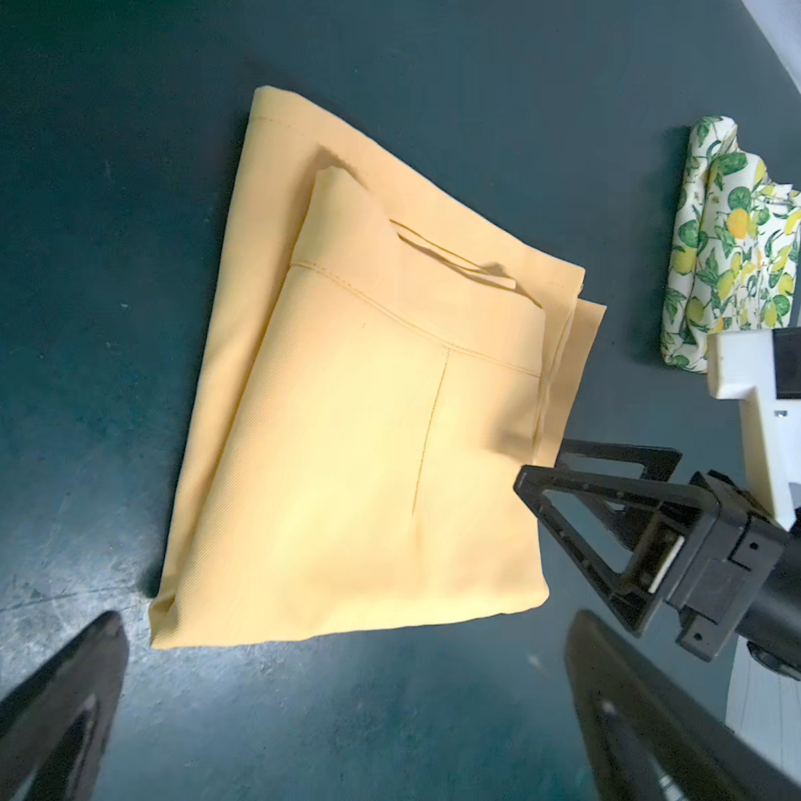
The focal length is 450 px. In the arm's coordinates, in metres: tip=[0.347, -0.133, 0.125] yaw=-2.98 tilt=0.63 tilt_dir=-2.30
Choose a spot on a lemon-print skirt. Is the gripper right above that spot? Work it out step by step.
Lemon-print skirt: pixel (724, 243)
Going straight down, the gripper lands at: (207, 496)
Error right in the image ≈ 0.387 m
Error up in the image ≈ 0.131 m
Image right, in the arm's axes = (cos(yaw), sin(yaw)) = (cos(-2.98), sin(-2.98)) = (-0.987, -0.161)
Image up, in the arm's axes = (-sin(yaw), cos(yaw)) = (0.161, -0.987)
Move = error right × image right + error up × image up = 0.387 × (-0.987, -0.161) + 0.131 × (0.161, -0.987) = (-0.361, -0.192) m
Target = tip + move = (0.347, -0.133) + (-0.361, -0.192) = (-0.014, -0.325) m
Length of the move = √((-0.361)² + (-0.192)²) = 0.409 m
Lined up (within 0.02 m)? 0.409 ≥ 0.02, so no
